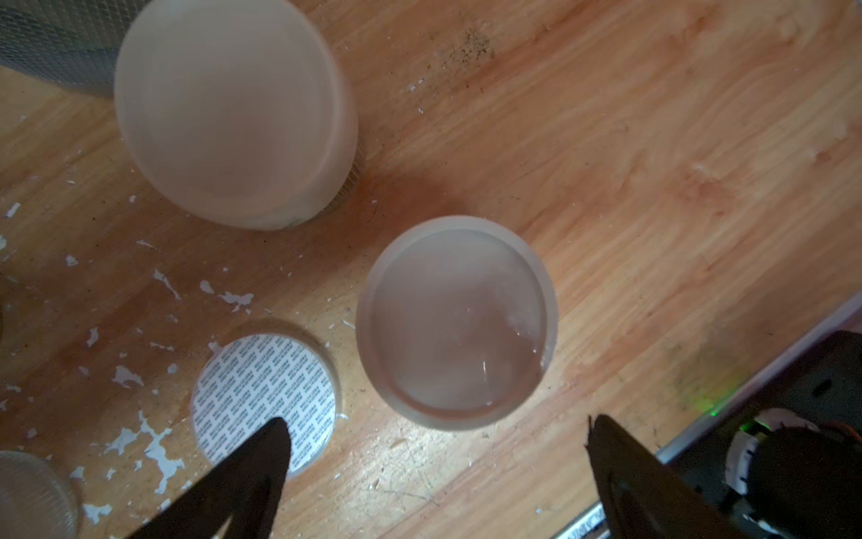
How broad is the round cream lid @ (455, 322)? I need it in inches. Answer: ~3.4 in
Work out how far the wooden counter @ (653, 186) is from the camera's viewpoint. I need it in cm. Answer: ~20.2 cm
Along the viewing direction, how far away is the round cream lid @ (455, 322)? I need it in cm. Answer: ~12.8 cm
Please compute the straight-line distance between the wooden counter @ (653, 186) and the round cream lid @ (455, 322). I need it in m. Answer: ~0.171 m
